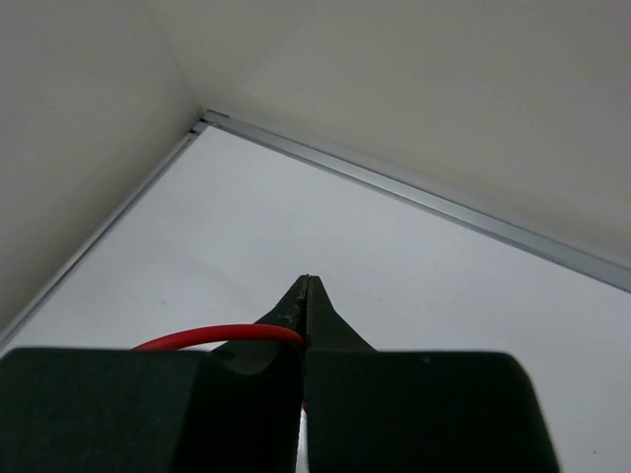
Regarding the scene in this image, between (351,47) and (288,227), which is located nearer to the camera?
(351,47)

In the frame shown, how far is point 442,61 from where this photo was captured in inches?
14.29

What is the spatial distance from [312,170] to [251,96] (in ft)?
0.48

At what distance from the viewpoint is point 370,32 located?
1.240ft

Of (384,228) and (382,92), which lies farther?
(384,228)

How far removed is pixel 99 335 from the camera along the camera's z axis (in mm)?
500

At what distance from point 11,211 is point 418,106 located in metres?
0.53

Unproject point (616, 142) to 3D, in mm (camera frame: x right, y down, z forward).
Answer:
(259, -81, 338)

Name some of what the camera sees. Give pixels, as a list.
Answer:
- cable (222,335)

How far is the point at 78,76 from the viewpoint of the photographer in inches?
19.64

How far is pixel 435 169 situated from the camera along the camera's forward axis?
1.649 feet

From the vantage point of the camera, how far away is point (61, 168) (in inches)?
20.94

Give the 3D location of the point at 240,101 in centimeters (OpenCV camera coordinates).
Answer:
(-13.5, -21.0, 61.6)

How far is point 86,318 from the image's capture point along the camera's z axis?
1.686 ft

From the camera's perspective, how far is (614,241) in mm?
438

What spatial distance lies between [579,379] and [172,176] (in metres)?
0.61

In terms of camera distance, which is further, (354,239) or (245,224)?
(245,224)

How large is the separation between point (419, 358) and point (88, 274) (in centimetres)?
62.1
